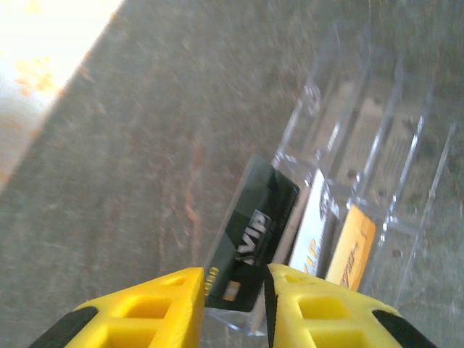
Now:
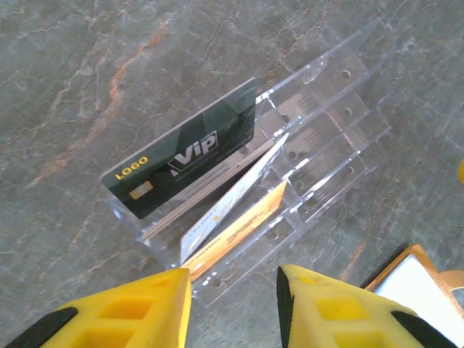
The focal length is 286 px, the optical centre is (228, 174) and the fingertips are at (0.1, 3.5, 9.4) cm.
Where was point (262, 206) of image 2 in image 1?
[350, 238]
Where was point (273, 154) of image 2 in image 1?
[321, 193]
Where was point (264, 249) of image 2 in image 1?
[397, 272]
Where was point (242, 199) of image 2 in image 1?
[328, 244]
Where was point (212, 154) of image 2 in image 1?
[270, 227]
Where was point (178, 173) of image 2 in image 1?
[253, 259]
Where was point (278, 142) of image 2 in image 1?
[314, 183]
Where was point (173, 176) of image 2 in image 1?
[251, 264]
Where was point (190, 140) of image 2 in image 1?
[239, 230]
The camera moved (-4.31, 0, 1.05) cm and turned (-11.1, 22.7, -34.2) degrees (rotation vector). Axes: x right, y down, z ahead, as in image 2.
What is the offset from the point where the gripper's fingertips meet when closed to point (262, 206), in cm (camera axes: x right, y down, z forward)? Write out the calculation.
Match in image 1: (350, 238)
Lens distortion: small
Without the rotation = (350, 238) rotated by (11.1, -22.7, 34.2) degrees = (198, 202)
Shift in x = 198 − 262 = -64 px
Pixels from centre = 198 − 228 = -30 px
Depth = (focal length × move right − pixels from centre × move ahead) / shift = (286 × (-4.31) − (-30) × 1.05) / (-64) = (-1232.66 − (-31.5)) / (-64) = -1201.16 / (-64) = 18.8 cm
Right of the camera = (x − centre x) × depth / focal length = (262 − 228) × 18.8 / 286 = 2.2 cm
Down from the camera = (y − centre y) × depth / focal length = (206 − 174) × 18.8 / 286 = 2.1 cm
From the fingertips = (right, down, depth) − fingertips = (2.2, 2.1, 18.8) − (0.1, 3.5, 9.4) = (2.1, -1.4, 9.4) cm
If I closed now, would that point be between the fingertips? no
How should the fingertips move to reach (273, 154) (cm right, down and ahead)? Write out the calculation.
Match in image 1: (321, 193)
Lens distortion: small
Without the rotation = (321, 193) rotated by (11.1, -22.7, 34.2) degrees = (201, 155)
Shift in x = 201 − 273 = -72 px
Pixels from centre = 201 − 228 = -27 px
Depth = (focal length × move right − pixels from centre × move ahead) / shift = (286 × (-4.31) − (-27) × 1.05) / (-72) = (-1232.66 − (-28.35)) / (-72) = -1204.31 / (-72) = 16.7 cm
Right of the camera = (x − centre x) × depth / focal length = (273 − 228) × 16.7 / 286 = 2.6 cm
Down from the camera = (y − centre y) × depth / focal length = (154 − 174) × 16.7 / 286 = -1.2 cm
From the fingertips = (right, down, depth) − fingertips = (2.6, -1.2, 16.7) − (0.1, 3.5, 9.4) = (2.5, -4.7, 7.3) cm
If I closed now, would that point be between the fingertips? no
